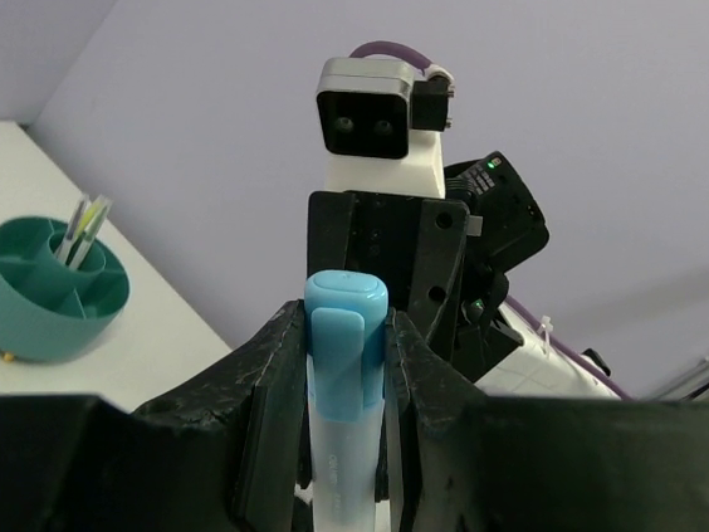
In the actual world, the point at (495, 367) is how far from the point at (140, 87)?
0.706 metres
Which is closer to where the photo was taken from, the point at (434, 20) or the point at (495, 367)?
the point at (495, 367)
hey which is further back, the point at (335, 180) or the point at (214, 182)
the point at (214, 182)
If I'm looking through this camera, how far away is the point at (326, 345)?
0.136 metres
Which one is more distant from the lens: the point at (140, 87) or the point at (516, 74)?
the point at (140, 87)
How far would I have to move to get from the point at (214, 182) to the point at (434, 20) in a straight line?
0.412 metres
